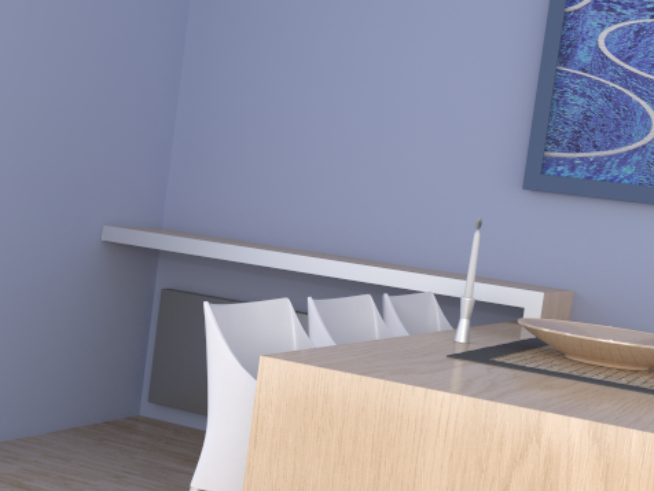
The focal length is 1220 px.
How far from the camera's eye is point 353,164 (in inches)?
197

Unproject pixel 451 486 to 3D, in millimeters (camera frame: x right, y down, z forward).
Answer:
(240, 467, 2366)

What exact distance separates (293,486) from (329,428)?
0.15 metres

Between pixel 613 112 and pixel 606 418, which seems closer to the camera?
pixel 606 418

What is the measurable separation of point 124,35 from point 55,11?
1.51 feet

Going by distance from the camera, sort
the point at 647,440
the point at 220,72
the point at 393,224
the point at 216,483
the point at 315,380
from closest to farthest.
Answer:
the point at 647,440 < the point at 315,380 < the point at 216,483 < the point at 393,224 < the point at 220,72

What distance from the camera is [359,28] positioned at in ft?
16.4

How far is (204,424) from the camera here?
17.2 ft

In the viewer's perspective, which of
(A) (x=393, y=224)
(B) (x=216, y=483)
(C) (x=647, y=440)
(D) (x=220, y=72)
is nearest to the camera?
(C) (x=647, y=440)

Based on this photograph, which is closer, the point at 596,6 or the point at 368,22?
the point at 596,6

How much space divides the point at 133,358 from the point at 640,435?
337 centimetres

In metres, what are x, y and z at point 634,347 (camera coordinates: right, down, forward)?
(0.76, 0.25, 3.07)

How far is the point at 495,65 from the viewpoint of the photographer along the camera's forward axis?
4.77m

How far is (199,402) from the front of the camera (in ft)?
17.0

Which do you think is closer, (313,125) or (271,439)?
(271,439)

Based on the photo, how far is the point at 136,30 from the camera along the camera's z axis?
498 centimetres

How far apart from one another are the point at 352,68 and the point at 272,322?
210cm

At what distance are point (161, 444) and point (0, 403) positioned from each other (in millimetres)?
699

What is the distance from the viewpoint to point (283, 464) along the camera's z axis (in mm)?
2513

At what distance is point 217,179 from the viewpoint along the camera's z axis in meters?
5.25

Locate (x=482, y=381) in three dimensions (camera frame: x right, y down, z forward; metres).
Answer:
(0.33, 0.29, 2.61)

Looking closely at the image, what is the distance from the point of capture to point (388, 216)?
4.93 m

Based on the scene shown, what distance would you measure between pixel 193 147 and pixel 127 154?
0.37 metres
